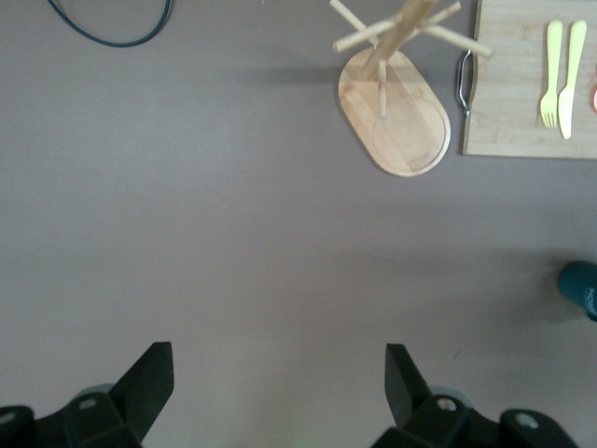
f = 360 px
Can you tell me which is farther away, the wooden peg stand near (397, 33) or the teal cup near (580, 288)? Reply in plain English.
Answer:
The teal cup.
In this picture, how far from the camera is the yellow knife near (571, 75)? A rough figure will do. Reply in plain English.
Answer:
Looks like 561 mm.
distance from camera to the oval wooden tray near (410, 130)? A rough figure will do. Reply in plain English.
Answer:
Looks like 583 mm.
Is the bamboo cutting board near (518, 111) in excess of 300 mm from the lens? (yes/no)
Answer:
yes
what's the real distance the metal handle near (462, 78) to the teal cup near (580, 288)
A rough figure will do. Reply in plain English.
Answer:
Around 391 mm.
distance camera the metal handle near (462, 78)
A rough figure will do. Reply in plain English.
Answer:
The metal handle near (462, 78) sits about 576 mm away.
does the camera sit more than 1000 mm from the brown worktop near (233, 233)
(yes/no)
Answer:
no
